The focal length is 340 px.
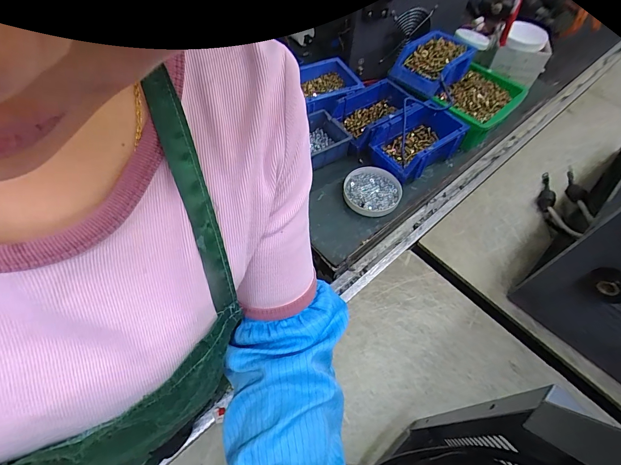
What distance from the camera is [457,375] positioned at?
0.477 metres

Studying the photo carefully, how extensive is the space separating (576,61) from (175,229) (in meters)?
1.135

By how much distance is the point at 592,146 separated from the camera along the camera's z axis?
722 mm

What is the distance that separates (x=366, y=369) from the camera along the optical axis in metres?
0.473

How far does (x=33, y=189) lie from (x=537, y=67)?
89.9 centimetres

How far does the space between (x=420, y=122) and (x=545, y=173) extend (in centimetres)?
27.6

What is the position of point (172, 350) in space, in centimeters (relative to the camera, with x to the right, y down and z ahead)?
(-8.5, 7.3, 20.7)

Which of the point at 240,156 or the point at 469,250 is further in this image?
the point at 469,250

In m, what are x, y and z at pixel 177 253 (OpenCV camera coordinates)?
(-0.077, 0.012, 0.195)

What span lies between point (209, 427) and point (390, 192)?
46.3cm

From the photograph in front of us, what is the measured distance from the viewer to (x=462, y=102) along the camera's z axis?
683mm

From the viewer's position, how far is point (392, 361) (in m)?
0.480

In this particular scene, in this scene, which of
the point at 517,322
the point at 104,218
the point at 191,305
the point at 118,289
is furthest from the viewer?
the point at 517,322

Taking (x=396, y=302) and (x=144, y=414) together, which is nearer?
(x=144, y=414)

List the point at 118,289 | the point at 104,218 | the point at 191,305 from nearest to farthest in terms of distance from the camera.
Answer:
the point at 104,218 < the point at 118,289 < the point at 191,305

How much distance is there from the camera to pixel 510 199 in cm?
65.1

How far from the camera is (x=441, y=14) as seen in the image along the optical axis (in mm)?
719

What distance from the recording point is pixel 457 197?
65.2cm

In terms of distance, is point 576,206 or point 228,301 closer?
point 228,301

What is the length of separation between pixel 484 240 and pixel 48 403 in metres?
0.625

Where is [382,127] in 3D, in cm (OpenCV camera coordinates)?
(13.2, -19.4, 62.1)

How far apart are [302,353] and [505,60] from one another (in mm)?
759

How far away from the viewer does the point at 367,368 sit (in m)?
0.475
